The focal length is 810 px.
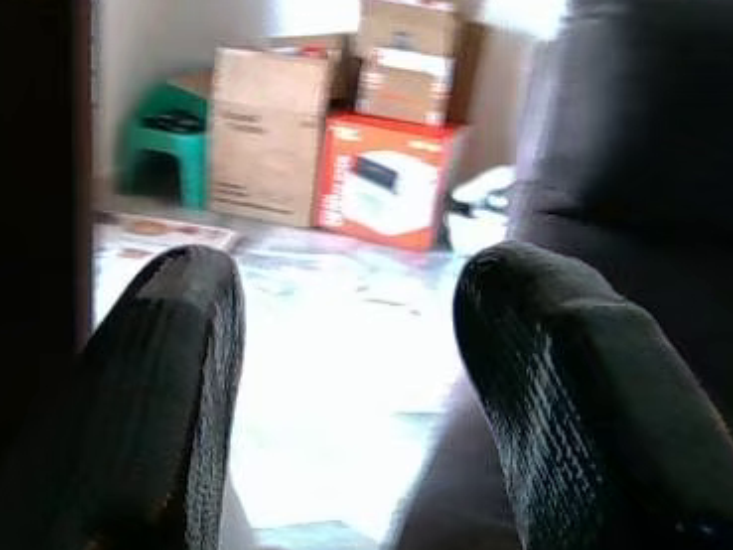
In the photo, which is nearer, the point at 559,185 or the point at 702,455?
the point at 702,455

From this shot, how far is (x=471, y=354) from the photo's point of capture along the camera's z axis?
105 mm

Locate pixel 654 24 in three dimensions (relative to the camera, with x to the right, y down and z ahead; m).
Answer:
(0.252, -0.220, 0.715)

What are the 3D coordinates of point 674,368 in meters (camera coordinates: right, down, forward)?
(0.026, 0.008, 0.071)

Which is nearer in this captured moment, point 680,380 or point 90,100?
point 680,380

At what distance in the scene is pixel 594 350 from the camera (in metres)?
0.072

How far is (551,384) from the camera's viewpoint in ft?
0.248

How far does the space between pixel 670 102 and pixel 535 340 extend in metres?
0.712

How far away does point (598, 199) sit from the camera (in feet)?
2.504

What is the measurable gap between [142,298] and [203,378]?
0.041ft

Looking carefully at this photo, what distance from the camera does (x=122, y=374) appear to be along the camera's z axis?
67 millimetres

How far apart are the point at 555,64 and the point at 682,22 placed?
12.0 cm

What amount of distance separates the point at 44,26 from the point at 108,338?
903 mm

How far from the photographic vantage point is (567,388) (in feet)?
0.237

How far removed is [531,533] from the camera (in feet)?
0.281

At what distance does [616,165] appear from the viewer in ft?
2.417

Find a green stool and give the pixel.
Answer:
[191,171]
